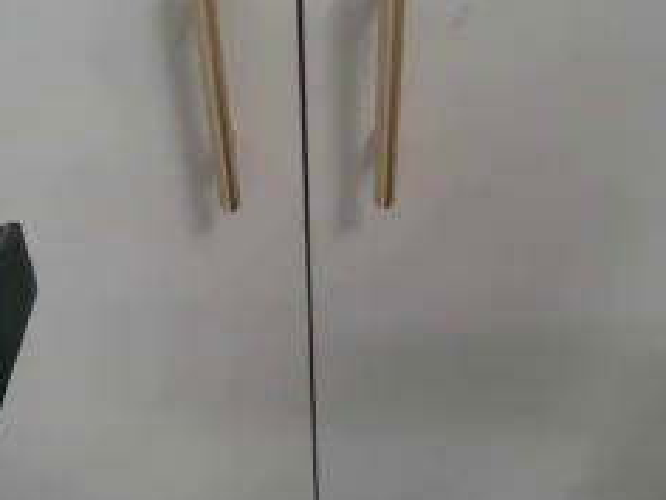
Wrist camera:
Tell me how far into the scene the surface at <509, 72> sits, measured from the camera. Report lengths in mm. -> 440 mm, roughly.
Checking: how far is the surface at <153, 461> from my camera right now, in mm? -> I'd say 685 mm.
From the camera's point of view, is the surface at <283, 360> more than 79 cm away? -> No.
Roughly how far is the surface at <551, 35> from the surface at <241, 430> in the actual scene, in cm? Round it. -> The distance is about 37 cm.
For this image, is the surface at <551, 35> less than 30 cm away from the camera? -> No.
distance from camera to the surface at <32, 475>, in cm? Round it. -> The camera is 69 cm from the surface at <32, 475>.
